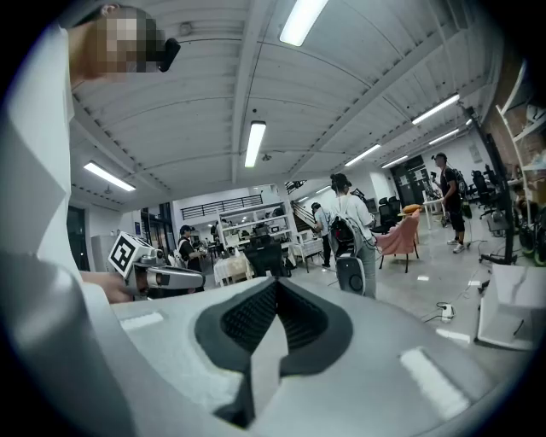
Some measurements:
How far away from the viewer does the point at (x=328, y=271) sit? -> 251 centimeters
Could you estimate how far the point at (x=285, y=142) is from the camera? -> 259 centimeters
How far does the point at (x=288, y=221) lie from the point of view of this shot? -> 389 centimeters
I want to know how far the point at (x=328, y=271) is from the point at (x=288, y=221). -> 186 centimeters
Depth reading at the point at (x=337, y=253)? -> 124 centimeters
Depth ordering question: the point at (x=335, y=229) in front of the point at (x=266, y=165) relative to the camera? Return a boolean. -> True
